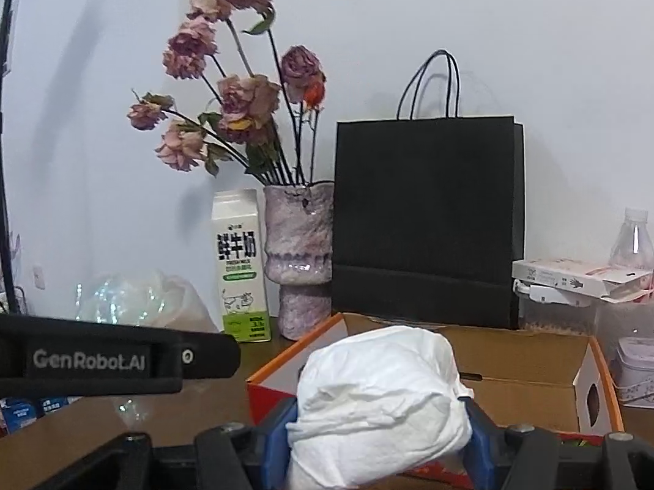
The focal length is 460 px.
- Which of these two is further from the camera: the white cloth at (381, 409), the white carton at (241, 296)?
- the white carton
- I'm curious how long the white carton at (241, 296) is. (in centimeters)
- 23.4 cm
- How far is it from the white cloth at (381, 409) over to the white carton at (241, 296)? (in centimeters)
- 59.7 cm
